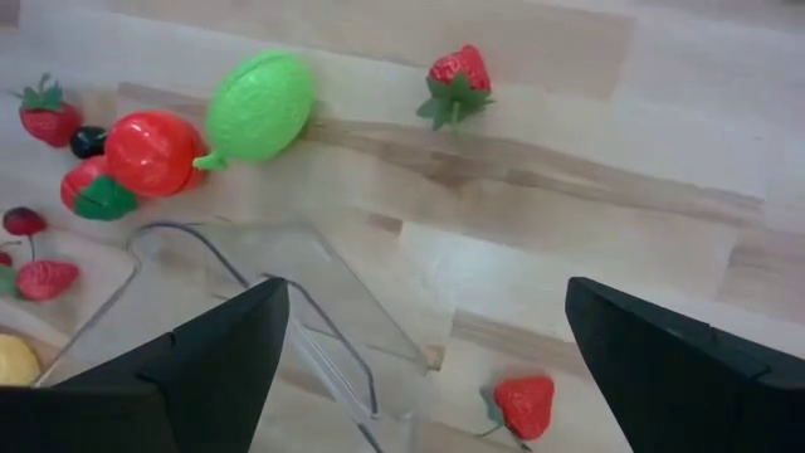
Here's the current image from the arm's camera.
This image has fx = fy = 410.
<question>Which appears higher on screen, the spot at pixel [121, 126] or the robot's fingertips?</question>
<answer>The spot at pixel [121, 126]</answer>
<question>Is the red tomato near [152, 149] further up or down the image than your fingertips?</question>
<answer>Up</answer>
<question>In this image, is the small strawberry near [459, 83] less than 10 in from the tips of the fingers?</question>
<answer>Yes</answer>
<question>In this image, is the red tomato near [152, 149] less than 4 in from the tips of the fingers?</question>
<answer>No</answer>
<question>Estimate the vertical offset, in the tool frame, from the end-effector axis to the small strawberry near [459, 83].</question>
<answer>Up by 2.0 in</answer>
